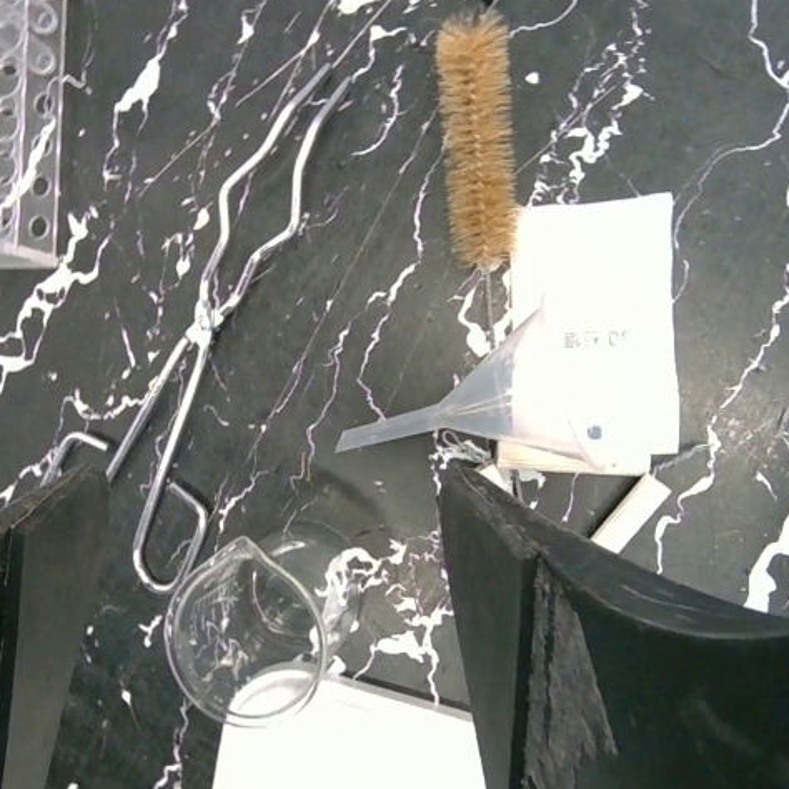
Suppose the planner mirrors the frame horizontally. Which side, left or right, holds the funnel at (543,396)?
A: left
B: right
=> A: left
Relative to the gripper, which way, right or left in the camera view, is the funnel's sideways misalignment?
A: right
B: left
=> A: right
